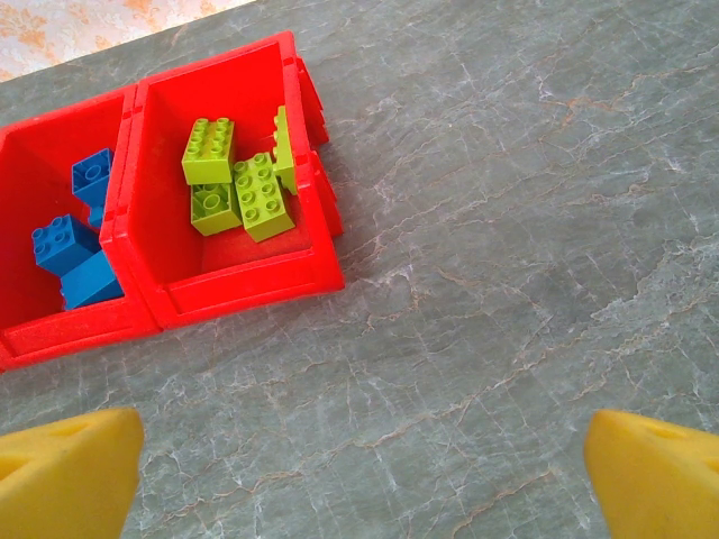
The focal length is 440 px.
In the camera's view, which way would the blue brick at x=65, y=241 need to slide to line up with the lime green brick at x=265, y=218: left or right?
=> Right.
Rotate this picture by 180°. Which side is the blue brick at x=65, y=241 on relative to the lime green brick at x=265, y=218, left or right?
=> Right.
